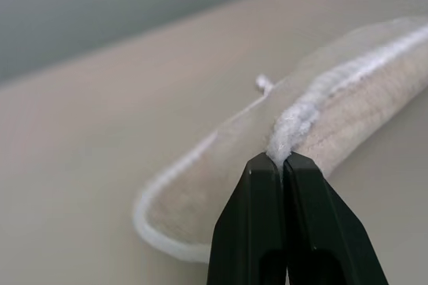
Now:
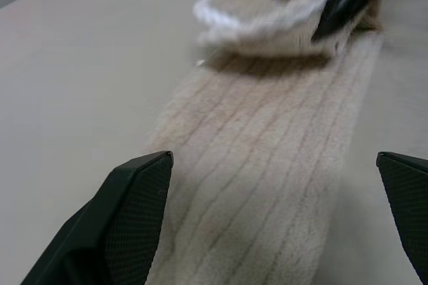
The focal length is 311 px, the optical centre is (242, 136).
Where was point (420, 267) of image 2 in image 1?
on the gripper
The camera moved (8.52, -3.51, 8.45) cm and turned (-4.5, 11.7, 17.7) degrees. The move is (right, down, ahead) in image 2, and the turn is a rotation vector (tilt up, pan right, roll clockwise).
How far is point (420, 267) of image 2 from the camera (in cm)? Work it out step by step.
Same point in image 1: it moves with the camera, so can't triangulate
Depth by eye: about 8.0 cm
